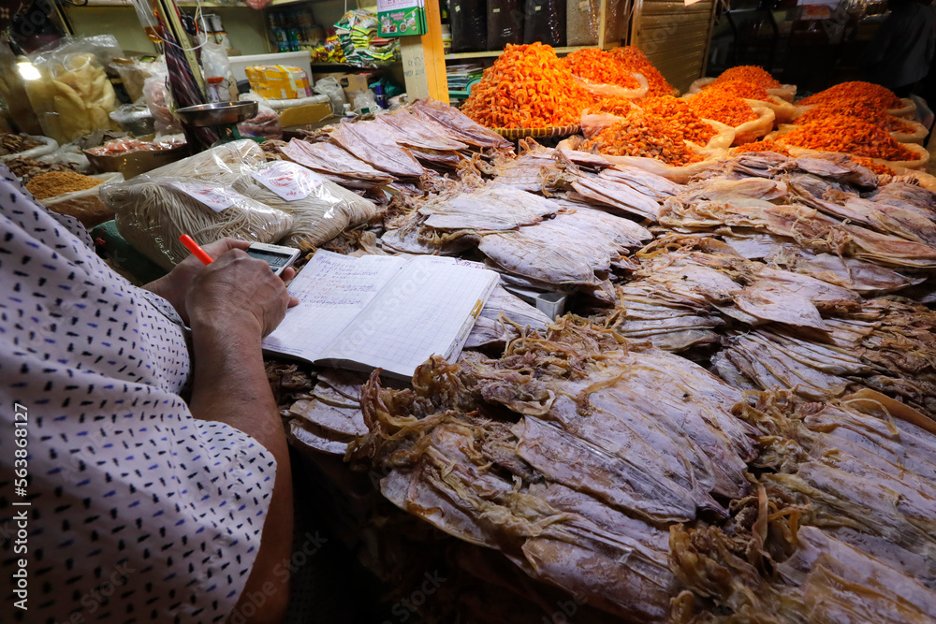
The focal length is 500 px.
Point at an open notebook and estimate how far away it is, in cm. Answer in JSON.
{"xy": [381, 312], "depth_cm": 78.7}
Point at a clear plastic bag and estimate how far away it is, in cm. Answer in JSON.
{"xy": [188, 215], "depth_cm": 91.0}
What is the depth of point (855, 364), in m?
0.721
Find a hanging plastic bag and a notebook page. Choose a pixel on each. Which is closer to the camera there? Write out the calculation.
Hanging plastic bag: pixel (73, 87), depth ≈ 169.7 cm
Notebook page: pixel (416, 314), depth ≈ 77.1 cm
Compare the depths: 77.1 < 169.7
Closer to the camera: notebook page
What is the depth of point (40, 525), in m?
0.410
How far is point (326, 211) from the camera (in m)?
1.013
